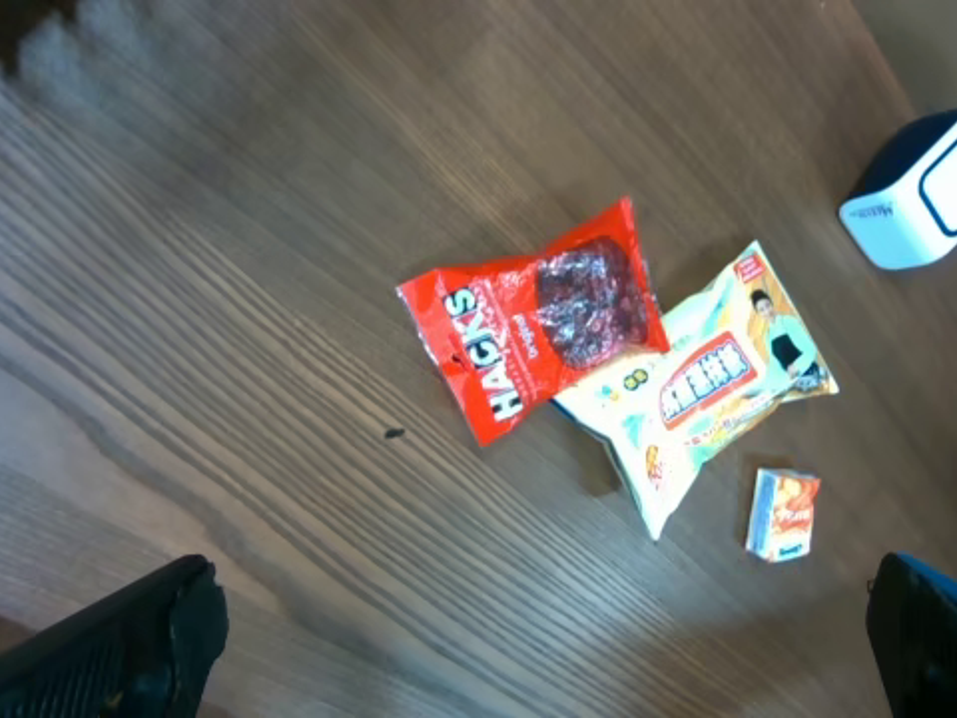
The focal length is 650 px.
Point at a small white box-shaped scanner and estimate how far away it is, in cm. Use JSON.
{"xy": [942, 172], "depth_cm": 51.9}
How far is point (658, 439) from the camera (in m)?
0.467
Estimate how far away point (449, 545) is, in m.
0.435
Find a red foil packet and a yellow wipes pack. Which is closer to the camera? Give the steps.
Red foil packet: pixel (531, 318), depth ≈ 41.0 cm
Yellow wipes pack: pixel (668, 405), depth ≈ 47.0 cm
Comparison: 41.0 < 47.0
Closer: red foil packet
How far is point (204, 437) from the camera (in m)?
0.364
